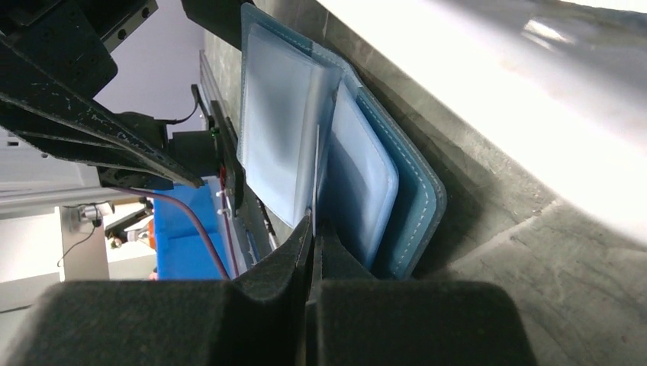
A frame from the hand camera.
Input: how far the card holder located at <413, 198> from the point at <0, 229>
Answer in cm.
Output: Approx. 392.2 centimetres
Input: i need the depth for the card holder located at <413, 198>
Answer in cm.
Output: Approx. 9.9 centimetres
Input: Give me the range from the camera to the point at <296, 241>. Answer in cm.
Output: Approx. 10.8 centimetres
